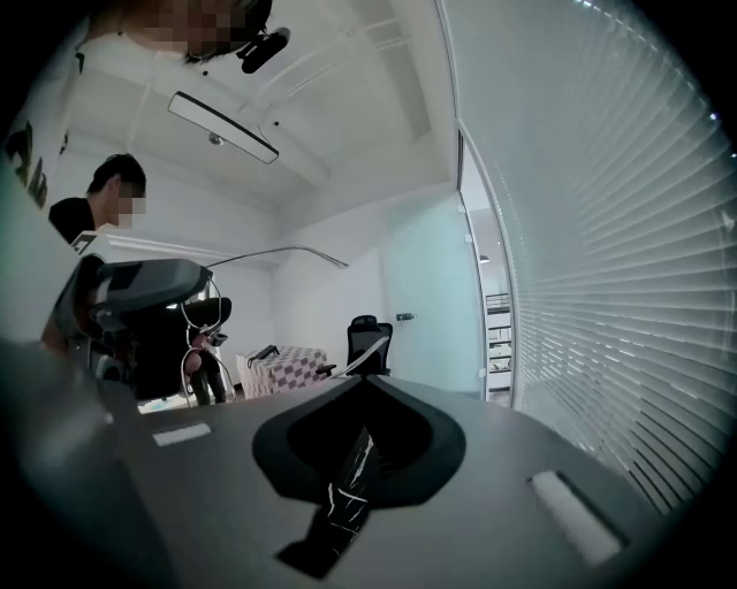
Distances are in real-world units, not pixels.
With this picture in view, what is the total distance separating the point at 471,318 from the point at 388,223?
1634 mm

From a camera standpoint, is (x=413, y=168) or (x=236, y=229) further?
(x=236, y=229)

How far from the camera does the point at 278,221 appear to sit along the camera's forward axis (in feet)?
11.536

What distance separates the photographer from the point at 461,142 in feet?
3.571

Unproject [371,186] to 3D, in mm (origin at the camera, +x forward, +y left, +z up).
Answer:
(2517, -50, 1685)

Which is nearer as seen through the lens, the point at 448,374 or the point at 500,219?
the point at 500,219

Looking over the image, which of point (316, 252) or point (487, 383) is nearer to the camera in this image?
point (487, 383)

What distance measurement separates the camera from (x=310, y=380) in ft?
5.643

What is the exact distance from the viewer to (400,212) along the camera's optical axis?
2.254m

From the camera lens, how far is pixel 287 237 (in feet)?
10.847

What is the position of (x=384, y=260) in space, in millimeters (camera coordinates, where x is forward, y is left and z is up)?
(2324, -214, 434)

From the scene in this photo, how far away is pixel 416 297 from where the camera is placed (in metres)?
2.113

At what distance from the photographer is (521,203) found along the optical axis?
1.767 ft

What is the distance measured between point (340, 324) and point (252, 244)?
8.071 feet

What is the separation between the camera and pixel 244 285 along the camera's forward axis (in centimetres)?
295.1

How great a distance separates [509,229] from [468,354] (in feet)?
5.310

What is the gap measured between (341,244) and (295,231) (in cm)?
123.7

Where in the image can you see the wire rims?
(191, 349)
